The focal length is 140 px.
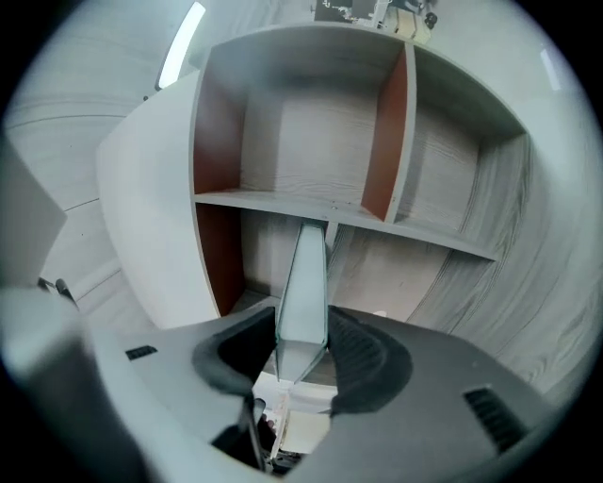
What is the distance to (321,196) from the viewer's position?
0.278 m

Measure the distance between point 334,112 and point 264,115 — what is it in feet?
0.452

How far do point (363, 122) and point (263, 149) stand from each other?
20.3 centimetres

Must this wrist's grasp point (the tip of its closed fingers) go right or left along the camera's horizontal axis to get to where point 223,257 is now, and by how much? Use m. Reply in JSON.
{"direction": "left", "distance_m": 0.165}

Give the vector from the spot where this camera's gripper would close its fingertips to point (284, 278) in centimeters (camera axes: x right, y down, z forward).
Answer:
(-4.1, 5.2, 27.3)

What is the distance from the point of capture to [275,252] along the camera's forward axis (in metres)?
0.352

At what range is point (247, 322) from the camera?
0.232 ft

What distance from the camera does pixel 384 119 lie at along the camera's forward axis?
16.1cm

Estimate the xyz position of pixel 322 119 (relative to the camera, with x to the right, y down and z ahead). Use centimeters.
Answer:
(4.0, -22.8, 21.8)

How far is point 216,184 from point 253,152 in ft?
0.350

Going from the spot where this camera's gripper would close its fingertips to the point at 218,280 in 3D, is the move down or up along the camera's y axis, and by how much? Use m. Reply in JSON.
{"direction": "down", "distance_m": 0.036}

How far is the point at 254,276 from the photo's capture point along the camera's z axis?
1.305 ft

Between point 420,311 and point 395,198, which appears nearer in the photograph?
point 395,198

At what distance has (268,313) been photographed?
89 millimetres

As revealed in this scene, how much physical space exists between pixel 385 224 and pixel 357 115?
0.721 ft

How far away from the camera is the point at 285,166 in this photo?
0.872 feet

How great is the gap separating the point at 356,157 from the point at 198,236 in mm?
321

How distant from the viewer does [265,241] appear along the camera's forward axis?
0.345 m

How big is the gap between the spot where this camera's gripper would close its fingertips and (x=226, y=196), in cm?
17.2

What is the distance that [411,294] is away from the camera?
333mm

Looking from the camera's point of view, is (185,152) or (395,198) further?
(185,152)

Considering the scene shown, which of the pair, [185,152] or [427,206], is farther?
[185,152]

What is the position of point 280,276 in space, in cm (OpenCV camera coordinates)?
(-5.8, 10.0, 37.9)

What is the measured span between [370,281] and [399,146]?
30.9 cm

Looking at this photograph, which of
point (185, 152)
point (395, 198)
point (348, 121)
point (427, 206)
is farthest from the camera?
point (185, 152)

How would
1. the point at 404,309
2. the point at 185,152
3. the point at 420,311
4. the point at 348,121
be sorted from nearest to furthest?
1. the point at 348,121
2. the point at 185,152
3. the point at 420,311
4. the point at 404,309

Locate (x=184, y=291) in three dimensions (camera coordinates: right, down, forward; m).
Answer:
(-0.552, 0.243, 0.535)
